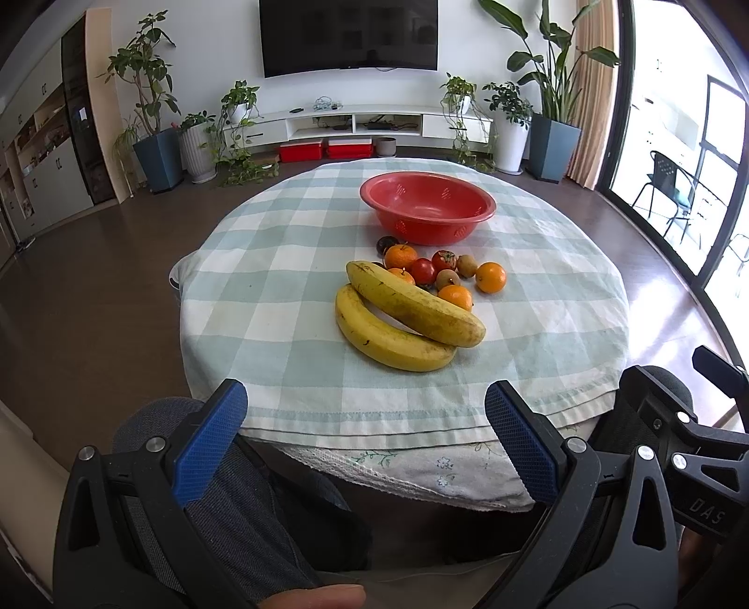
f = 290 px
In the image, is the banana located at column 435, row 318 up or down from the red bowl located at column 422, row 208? down
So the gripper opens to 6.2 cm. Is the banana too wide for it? no
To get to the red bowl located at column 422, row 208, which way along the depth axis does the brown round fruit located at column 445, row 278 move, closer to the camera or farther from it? farther
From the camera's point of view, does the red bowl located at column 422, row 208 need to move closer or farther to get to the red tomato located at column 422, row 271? closer
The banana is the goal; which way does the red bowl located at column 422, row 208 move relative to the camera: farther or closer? closer
